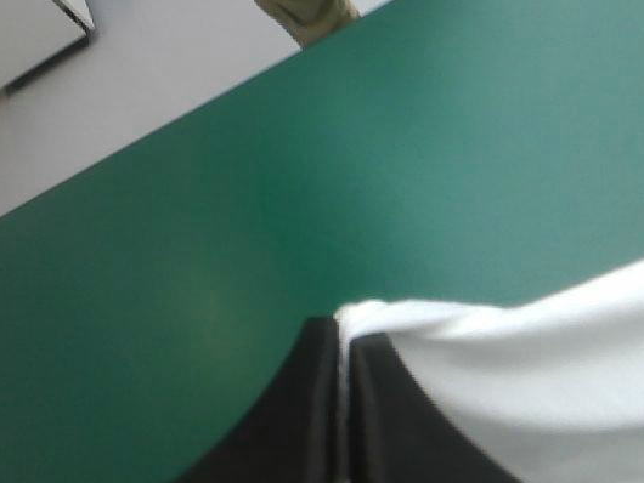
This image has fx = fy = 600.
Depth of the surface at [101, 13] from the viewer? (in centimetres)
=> 223.4
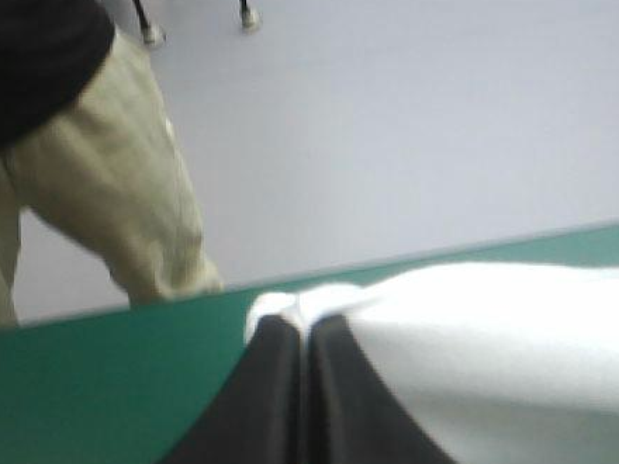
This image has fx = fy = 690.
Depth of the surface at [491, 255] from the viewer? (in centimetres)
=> 51.8
